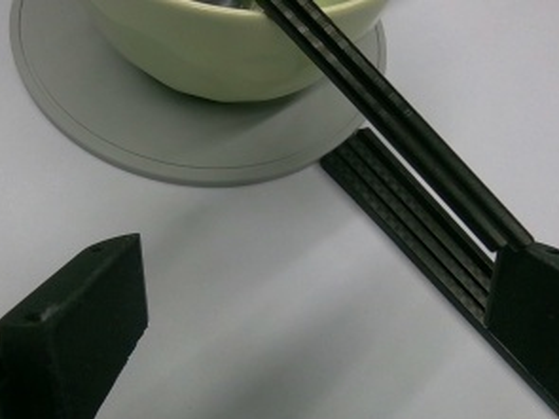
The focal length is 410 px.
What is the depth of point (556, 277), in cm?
7.5
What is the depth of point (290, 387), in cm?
13.4
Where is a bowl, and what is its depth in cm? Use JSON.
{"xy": [215, 52], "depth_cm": 11.1}
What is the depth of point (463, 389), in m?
0.143
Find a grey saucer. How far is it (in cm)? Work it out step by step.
Location: (184, 139)
Edges: (16, 58), (321, 155)
Span in pixels = sqrt((321 - 16)**2 + (155 - 58)**2) = 320 px
Real span ~ 12.5 cm
Distance from the camera = focal length * real span / span in pixels = 410 * 12.5 / 320 = 16.0 cm
